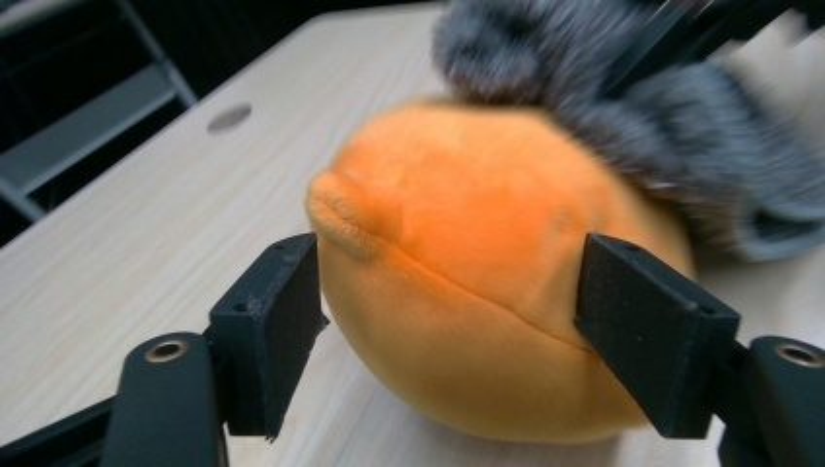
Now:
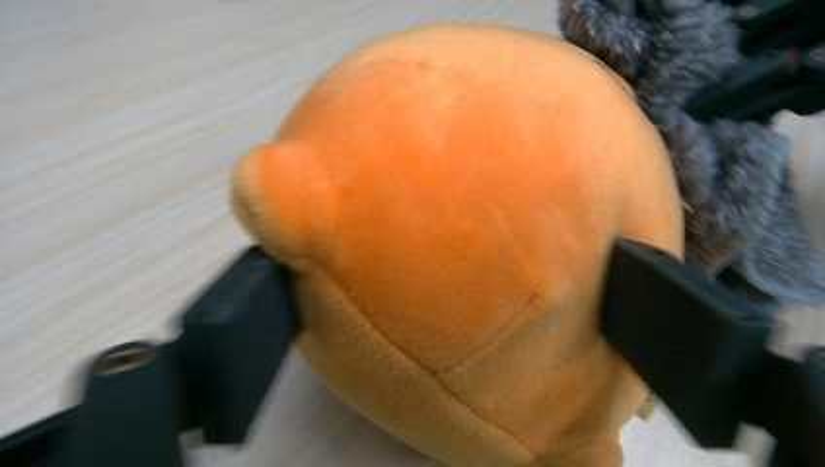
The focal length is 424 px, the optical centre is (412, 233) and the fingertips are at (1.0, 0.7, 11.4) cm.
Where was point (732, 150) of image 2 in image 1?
[658, 107]
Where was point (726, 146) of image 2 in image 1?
[650, 108]
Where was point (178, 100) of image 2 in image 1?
[220, 225]
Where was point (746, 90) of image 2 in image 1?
[661, 45]
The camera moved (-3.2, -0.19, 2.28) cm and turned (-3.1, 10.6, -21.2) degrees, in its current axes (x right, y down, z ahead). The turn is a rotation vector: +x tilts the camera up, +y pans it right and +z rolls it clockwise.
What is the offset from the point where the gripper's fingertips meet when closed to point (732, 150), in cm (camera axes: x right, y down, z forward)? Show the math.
In image 1: (658, 107)
Lens distortion: small
Without the rotation = (658, 107) rotated by (3.1, -10.6, 21.2) degrees = (595, 172)
Disparity in x = 595 - 732 = -137 px
Pixels from centre = 595 - 412 = 183 px
Depth = (focal length * move right - pixels from centre * move ahead) / disparity = (424 * (-3.2) - 183 * 2.28) / (-137) = (-1356.8 - 417.24) / (-137) = -1774.04 / (-137) = 12.9 cm
Right of the camera = (x - centre x) * depth / focal length = (732 - 412) * 12.9 / 424 = 9.7 cm
Down from the camera = (y - centre y) * depth / focal length = (150 - 233) * 12.9 / 424 = -2.5 cm
Offset = (right, down, depth) - fingertips = (9.7, -2.5, 12.9) - (1.0, 0.7, 11.4) = (8.7, -3.2, 1.5) cm
Between the fingers? no
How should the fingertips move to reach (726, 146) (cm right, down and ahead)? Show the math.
In image 1: (650, 108)
Lens distortion: small
Without the rotation = (650, 108) rotated by (3.1, -10.6, 21.2) degrees = (589, 170)
Disparity in x = 589 - 726 = -137 px
Pixels from centre = 589 - 412 = 177 px
Depth = (focal length * move right - pixels from centre * move ahead) / disparity = (424 * (-3.2) - 177 * 2.28) / (-137) = (-1356.8 - 403.56) / (-137) = -1760.36 / (-137) = 12.8 cm
Right of the camera = (x - centre x) * depth / focal length = (726 - 412) * 12.8 / 424 = 9.5 cm
Down from the camera = (y - centre y) * depth / focal length = (146 - 233) * 12.8 / 424 = -2.6 cm
Offset = (right, down, depth) - fingertips = (9.5, -2.6, 12.8) - (1.0, 0.7, 11.4) = (8.5, -3.3, 1.4) cm
Between the fingers? no
